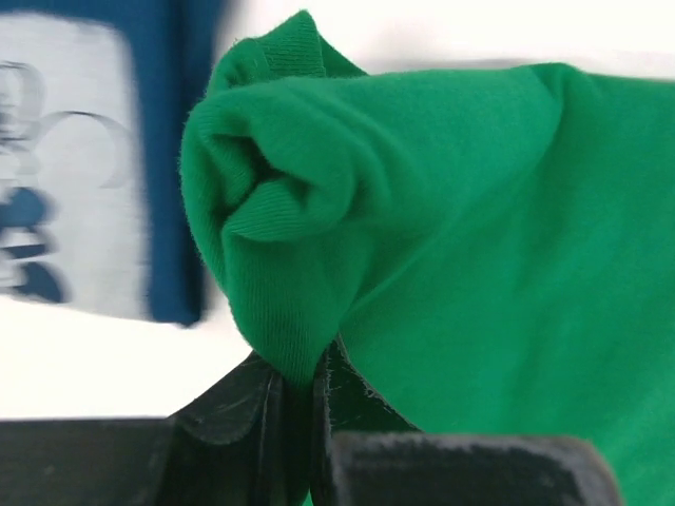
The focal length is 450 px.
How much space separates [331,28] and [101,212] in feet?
0.424

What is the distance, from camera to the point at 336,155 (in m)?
0.103

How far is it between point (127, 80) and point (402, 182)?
133 mm

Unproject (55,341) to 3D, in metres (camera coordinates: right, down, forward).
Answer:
(-0.173, 0.054, 0.273)

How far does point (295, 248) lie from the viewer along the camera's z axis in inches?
4.16

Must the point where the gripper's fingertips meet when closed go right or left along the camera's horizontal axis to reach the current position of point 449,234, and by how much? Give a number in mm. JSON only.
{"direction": "right", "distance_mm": 52}

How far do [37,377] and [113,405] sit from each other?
0.178 ft

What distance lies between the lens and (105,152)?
0.637 ft

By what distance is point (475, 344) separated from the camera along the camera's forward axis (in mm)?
201

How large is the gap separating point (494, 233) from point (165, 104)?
14.6 cm

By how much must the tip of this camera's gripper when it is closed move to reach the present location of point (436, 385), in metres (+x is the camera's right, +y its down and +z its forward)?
(0.054, 0.034, 0.056)

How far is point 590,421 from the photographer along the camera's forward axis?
0.690 ft

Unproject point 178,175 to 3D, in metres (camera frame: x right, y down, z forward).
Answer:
(-0.070, -0.034, 0.197)

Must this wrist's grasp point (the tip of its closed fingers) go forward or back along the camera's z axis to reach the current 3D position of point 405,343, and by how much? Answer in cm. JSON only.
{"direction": "forward", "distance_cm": 4.0}

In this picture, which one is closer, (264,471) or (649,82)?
(264,471)

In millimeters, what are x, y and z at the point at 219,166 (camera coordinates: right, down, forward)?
(-26, -19, 99)

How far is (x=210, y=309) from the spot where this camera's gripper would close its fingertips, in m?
0.113

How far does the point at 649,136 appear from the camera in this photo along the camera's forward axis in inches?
6.70

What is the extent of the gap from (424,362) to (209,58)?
0.162 metres

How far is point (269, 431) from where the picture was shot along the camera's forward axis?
0.244ft

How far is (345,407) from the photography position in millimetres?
80

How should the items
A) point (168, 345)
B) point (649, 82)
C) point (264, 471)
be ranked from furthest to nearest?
point (168, 345) → point (649, 82) → point (264, 471)

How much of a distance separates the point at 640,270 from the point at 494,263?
6.0 centimetres

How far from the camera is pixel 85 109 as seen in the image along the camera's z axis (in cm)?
19.0

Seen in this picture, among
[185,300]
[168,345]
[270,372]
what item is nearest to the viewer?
[270,372]

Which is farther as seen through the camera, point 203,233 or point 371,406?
point 203,233
